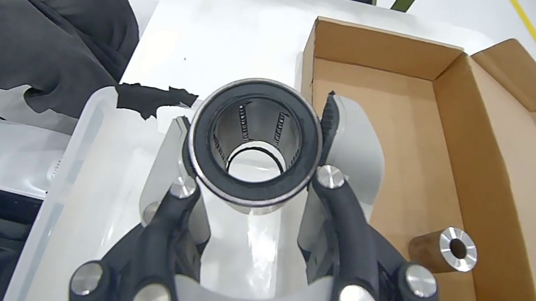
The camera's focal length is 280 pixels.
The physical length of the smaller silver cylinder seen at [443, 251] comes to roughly 6.2 cm.
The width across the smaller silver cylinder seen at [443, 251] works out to 3.8 cm.
